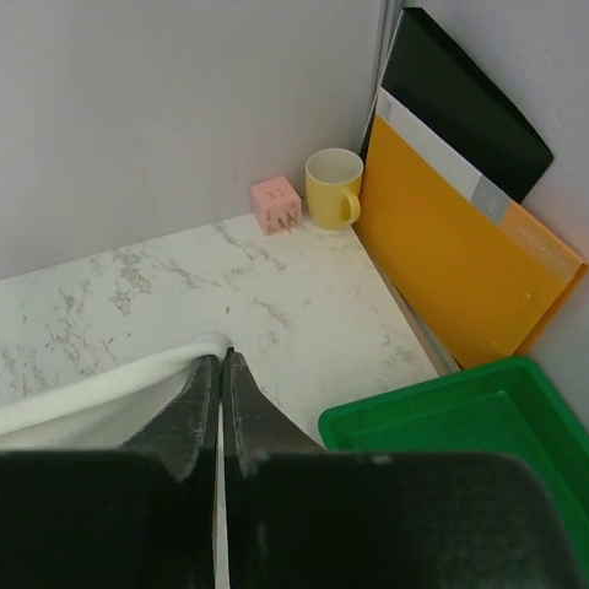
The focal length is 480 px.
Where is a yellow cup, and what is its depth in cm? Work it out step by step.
Position in the image: (335, 168)
Endpoints: (334, 149), (334, 228)
Size in pixels = 228 − 149 = 79 px
Real size ≈ 11.6 cm
Distance from the camera = focal length × real size / size in pixels = 480 × 11.6 / 79 = 70.5 cm
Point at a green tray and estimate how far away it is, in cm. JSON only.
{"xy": [502, 405], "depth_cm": 54.9}
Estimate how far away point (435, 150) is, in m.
0.526
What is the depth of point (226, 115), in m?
0.642
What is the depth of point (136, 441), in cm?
8.2
